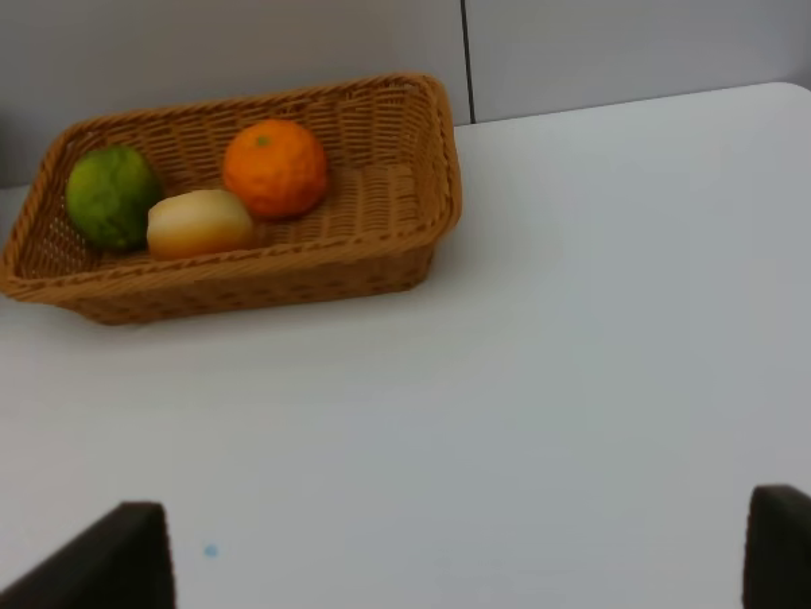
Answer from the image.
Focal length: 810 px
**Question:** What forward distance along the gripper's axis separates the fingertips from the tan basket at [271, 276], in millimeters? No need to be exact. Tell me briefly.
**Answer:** About 385 millimetres, forward only.

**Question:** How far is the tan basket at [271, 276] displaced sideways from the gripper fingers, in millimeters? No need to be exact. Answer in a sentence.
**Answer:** It comes to 103 millimetres left.

